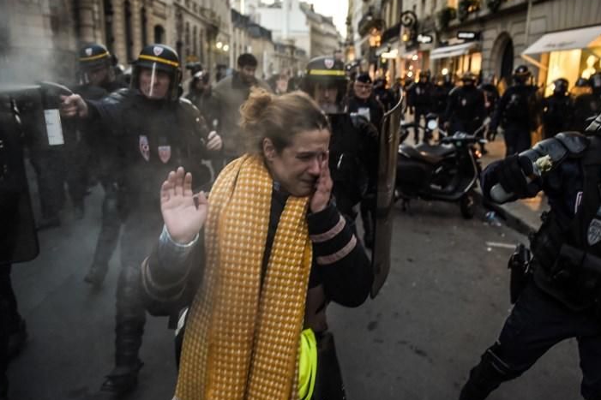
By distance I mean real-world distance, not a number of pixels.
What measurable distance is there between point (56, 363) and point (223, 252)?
7.10ft

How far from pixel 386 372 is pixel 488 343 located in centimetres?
85

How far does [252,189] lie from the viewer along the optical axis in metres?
1.56

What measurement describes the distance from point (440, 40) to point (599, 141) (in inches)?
944

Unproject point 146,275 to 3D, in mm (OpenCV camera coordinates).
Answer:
(-467, 228, 1522)

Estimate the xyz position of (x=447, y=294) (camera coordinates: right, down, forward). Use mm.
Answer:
(1236, 796, 4272)

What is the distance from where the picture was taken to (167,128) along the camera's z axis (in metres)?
3.07

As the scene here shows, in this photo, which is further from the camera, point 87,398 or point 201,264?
point 87,398

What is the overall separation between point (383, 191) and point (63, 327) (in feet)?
8.38

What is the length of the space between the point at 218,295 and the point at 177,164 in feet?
5.94

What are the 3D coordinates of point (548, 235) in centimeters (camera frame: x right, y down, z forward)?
(103, 15, 211)

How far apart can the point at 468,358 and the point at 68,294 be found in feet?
10.1

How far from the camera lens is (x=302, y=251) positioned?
1.53m

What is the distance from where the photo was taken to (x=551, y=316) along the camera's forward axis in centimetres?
211

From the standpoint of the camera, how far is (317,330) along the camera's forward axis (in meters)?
1.81

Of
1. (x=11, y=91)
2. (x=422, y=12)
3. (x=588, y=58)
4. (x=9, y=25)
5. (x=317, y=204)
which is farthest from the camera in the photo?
(x=422, y=12)

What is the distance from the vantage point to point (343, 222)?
157 centimetres

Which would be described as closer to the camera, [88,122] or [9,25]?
[88,122]

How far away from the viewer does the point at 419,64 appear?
29441mm

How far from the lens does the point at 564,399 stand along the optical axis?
9.36 ft

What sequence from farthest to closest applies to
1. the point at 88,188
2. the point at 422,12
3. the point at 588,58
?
the point at 422,12 > the point at 588,58 > the point at 88,188

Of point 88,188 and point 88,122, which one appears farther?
point 88,188

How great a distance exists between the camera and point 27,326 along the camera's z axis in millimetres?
3496
